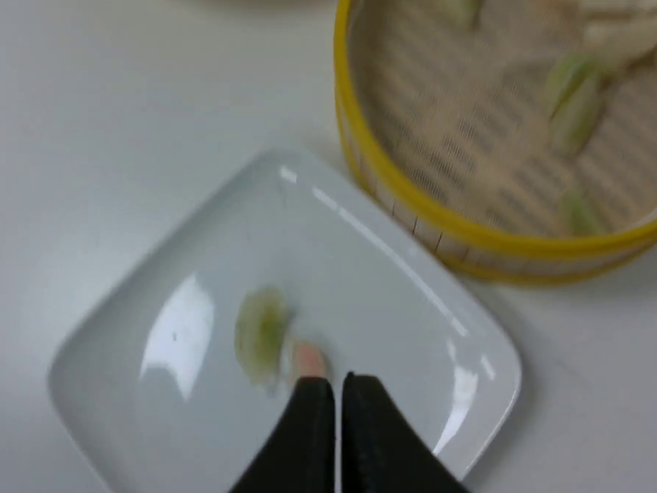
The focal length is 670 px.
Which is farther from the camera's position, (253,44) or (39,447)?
(253,44)

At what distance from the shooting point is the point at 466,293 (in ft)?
1.36

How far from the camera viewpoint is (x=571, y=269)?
1.363 ft

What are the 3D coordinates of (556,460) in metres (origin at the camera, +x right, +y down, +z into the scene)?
(0.140, 0.131, 0.413)

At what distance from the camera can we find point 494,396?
40.5 cm

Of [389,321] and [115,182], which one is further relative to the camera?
[115,182]

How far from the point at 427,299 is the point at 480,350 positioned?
0.149 feet

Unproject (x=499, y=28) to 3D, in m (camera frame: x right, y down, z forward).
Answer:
(0.112, -0.143, 0.443)

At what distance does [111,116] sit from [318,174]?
16.1 centimetres

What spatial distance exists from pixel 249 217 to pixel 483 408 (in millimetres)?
194

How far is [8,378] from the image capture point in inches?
17.20

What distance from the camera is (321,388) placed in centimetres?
10.9

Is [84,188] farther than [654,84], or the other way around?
[84,188]

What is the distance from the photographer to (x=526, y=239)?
375 millimetres

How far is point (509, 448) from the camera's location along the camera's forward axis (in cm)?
41.6

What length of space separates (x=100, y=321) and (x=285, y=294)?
121mm

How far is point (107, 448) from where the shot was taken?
1.367ft

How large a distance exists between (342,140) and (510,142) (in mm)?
110

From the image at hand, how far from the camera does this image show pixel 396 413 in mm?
97

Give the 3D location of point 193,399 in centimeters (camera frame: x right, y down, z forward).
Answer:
(-8.6, 9.8, 42.4)

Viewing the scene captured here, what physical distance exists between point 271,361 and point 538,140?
0.726 feet
